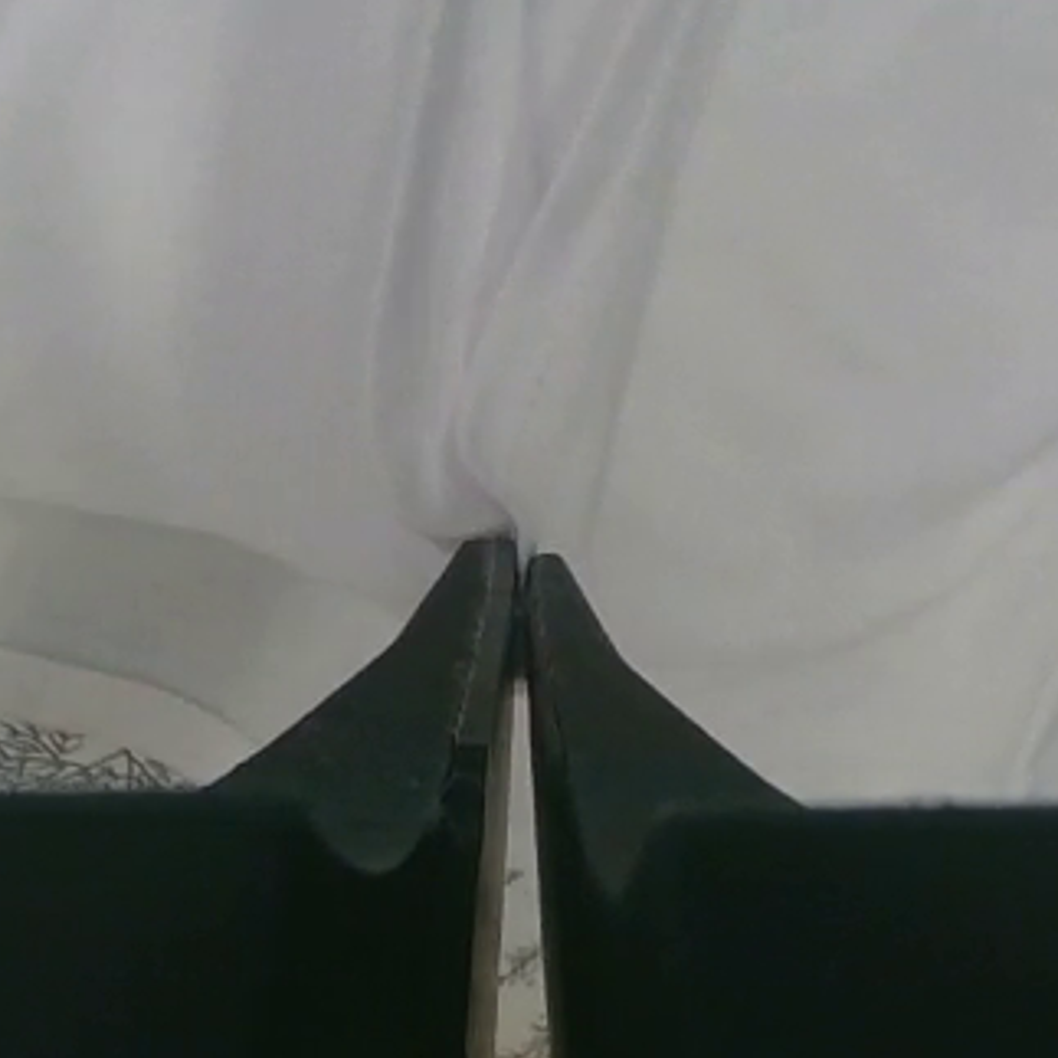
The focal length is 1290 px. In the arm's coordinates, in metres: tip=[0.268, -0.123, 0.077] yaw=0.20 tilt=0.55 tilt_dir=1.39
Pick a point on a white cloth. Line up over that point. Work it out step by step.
White cloth: at (132, 73)
Where the gripper would land: (429, 389)
Offset right in the picture ~ -0.042 m
Offset up in the picture ~ 0.051 m
Picture right, in the arm's axes = (cos(yaw), sin(yaw)) = (cos(0.20), sin(0.20)) = (0.980, 0.199)
Picture up, in the arm's axes = (-sin(yaw), cos(yaw)) = (-0.199, 0.980)
Move = offset right * picture right + offset up * picture up = -0.042 * (0.980, 0.199) + 0.051 * (-0.199, 0.980) = (-0.051, 0.042) m
Target = tip + move = (0.268, -0.123) + (-0.051, 0.042) = (0.217, -0.081) m
Length of the move = sqrt((-0.051)**2 + 0.042**2) = 0.066 m
Already lined up (within 0.02 m)? 0.066 >= 0.02, so no
